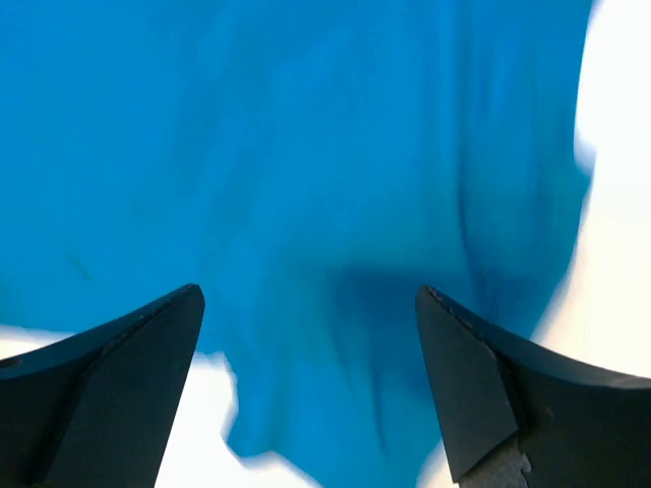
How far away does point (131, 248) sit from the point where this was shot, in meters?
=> 0.310 m
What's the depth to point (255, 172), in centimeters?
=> 26.1 cm
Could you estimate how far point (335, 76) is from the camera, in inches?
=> 9.1 in
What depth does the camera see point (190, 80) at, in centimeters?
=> 25.9 cm
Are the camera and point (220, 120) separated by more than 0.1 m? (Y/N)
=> Y
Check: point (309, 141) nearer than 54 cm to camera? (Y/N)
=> Y
